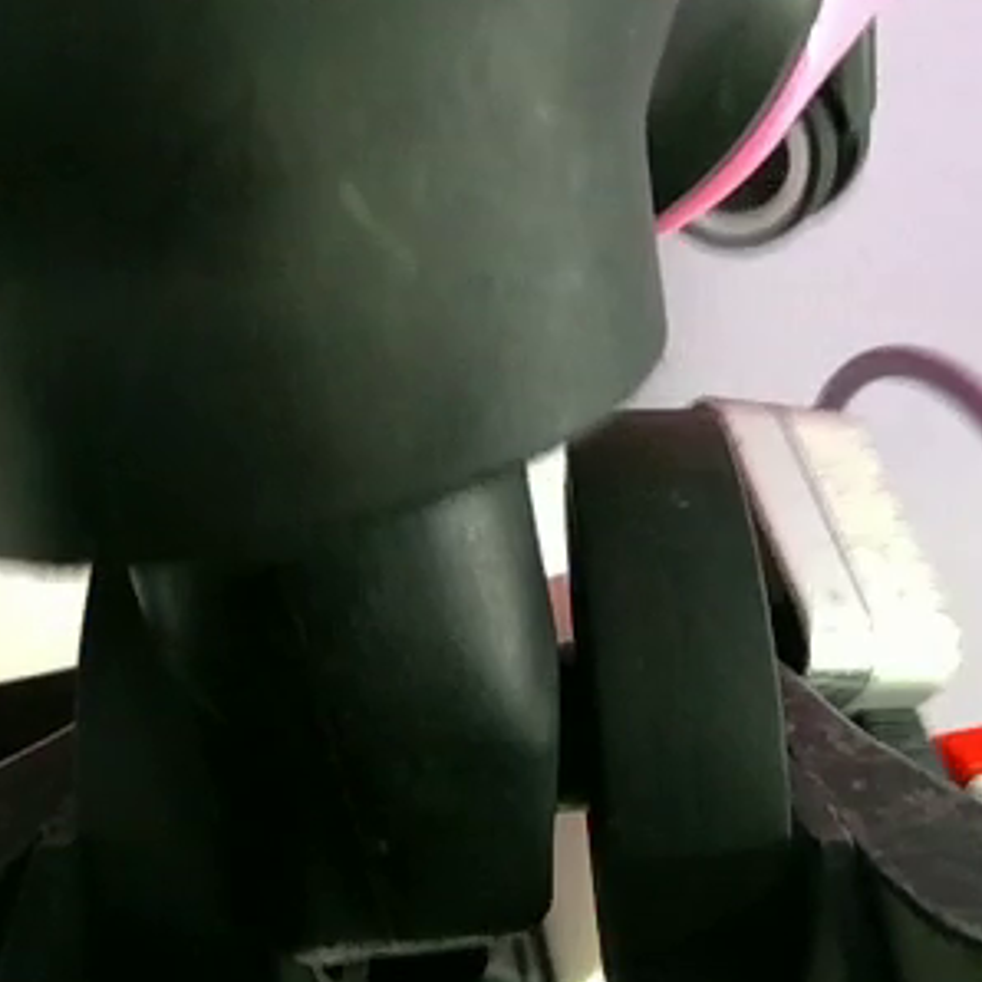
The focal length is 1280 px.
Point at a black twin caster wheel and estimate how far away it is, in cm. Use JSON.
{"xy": [680, 743], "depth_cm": 9.0}
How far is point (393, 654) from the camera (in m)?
0.079
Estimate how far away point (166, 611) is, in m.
0.084
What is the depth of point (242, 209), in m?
0.065
